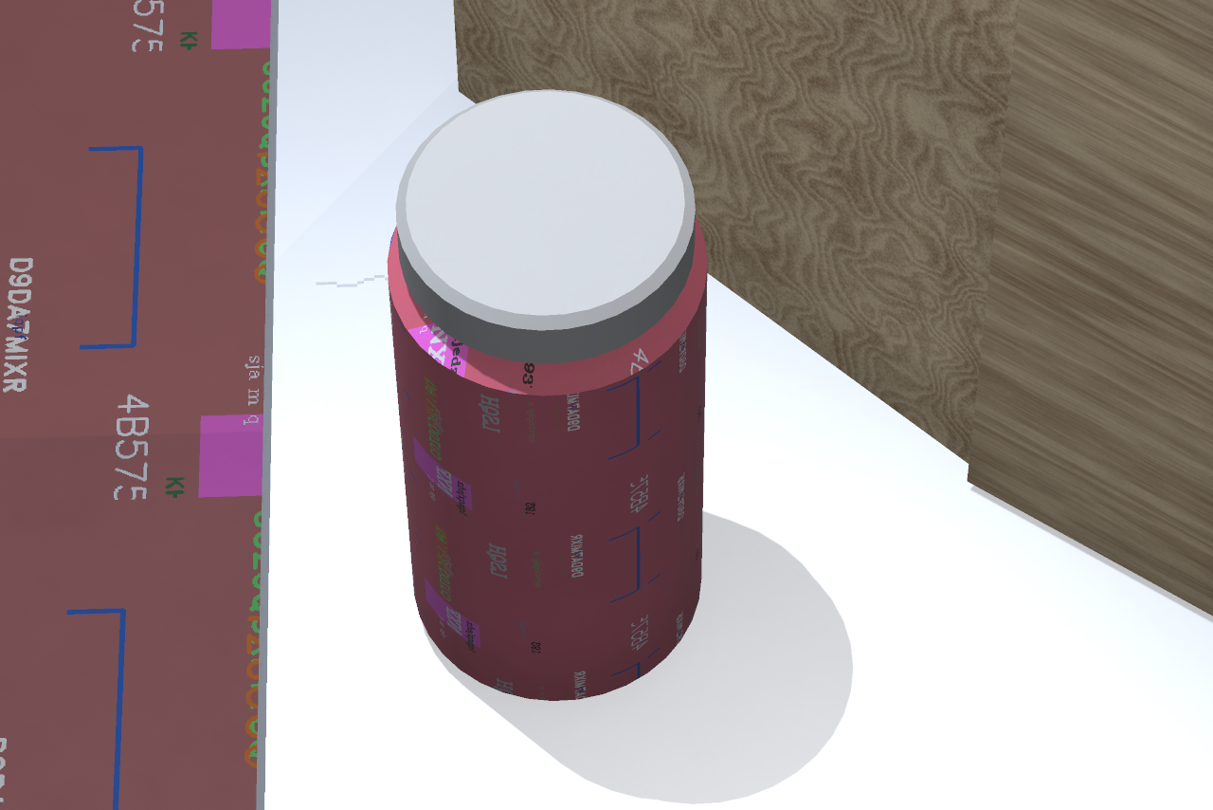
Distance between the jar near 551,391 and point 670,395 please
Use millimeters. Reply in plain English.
Approximately 30 millimetres.

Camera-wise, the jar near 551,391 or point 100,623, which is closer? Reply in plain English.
It's the jar near 551,391.

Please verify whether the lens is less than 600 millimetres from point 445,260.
No

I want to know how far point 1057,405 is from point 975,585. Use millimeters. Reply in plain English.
The distance is about 52 millimetres.

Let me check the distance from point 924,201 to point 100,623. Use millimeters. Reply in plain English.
That's roughly 1087 millimetres.

